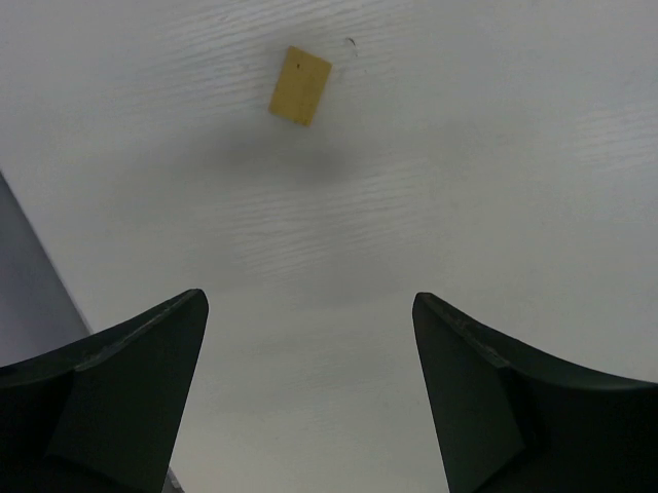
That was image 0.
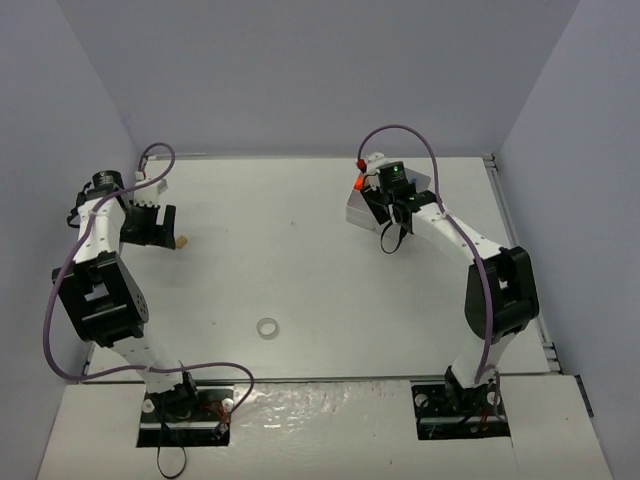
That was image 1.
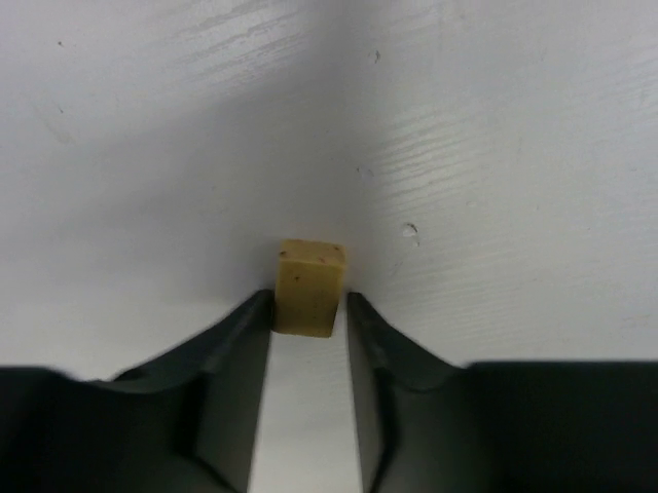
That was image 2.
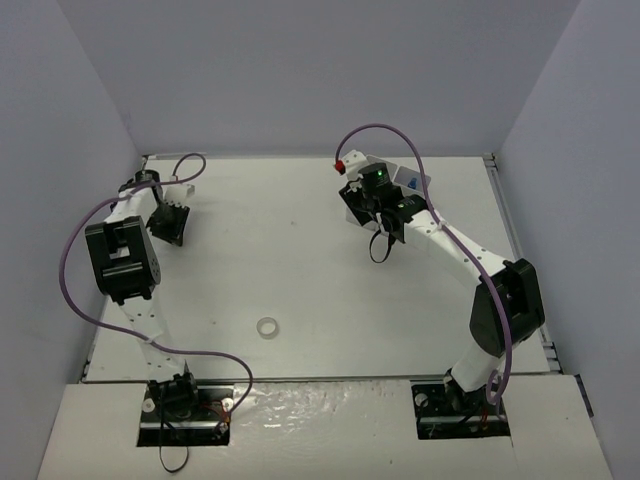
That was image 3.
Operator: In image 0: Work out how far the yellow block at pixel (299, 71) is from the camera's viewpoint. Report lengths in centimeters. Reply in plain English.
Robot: Roughly 19.6 cm from the viewpoint.
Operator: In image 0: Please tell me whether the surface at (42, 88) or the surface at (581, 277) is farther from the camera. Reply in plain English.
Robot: The surface at (581, 277) is deeper.
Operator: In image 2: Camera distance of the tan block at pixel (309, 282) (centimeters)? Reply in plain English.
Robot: Roughly 13.0 cm.
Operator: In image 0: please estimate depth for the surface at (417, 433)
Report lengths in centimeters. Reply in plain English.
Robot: 31.9 cm.
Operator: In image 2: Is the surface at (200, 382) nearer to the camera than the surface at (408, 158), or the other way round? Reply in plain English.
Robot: That's the surface at (200, 382).
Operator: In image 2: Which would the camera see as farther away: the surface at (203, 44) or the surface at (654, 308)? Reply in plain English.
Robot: That's the surface at (654, 308).
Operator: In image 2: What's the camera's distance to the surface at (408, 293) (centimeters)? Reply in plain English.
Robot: Depth: 14.8 cm.
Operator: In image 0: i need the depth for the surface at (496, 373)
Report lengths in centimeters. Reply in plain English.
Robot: Roughly 7.9 cm.
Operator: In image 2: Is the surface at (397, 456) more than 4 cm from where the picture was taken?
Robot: yes
